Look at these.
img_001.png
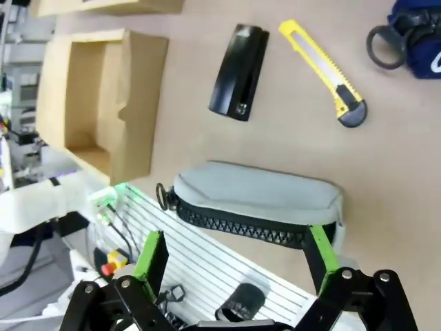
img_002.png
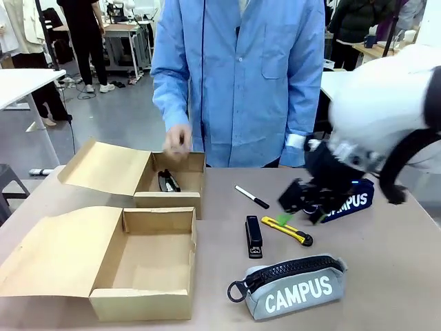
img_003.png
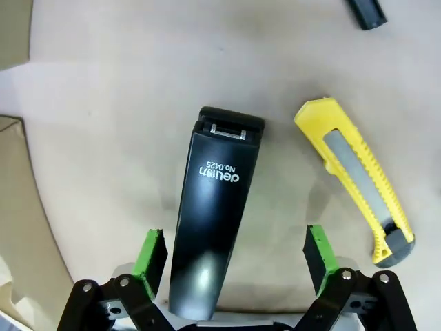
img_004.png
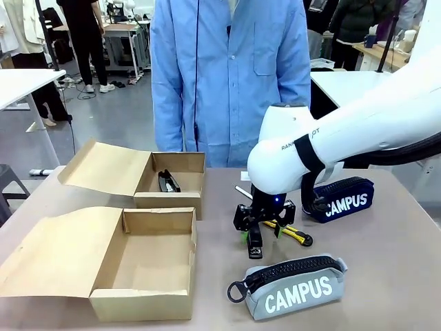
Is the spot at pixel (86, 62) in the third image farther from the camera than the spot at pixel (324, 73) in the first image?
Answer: No
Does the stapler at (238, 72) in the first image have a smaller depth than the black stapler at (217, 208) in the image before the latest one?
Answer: No
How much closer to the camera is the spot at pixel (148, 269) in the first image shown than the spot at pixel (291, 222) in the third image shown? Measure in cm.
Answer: 5
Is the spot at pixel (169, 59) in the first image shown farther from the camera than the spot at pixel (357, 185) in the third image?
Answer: Yes
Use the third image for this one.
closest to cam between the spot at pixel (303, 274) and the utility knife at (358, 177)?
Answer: utility knife at (358, 177)
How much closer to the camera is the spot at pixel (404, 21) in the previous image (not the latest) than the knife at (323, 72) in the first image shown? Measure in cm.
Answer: 17
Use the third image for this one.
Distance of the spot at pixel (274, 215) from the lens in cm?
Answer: 15
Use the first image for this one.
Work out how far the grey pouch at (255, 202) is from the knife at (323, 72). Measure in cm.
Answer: 17
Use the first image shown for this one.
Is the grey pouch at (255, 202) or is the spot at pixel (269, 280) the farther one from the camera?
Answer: spot at pixel (269, 280)
